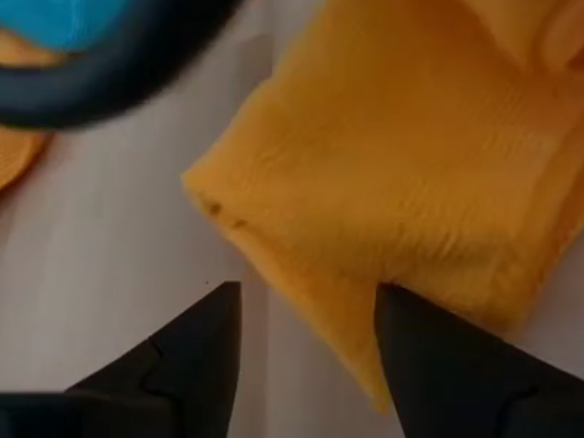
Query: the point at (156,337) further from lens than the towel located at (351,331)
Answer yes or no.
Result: No.
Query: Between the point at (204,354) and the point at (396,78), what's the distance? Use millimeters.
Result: Roughly 86 mm.
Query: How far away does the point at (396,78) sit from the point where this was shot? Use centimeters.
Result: Roughly 12.1 cm.
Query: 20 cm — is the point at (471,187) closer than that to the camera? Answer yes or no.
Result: Yes.
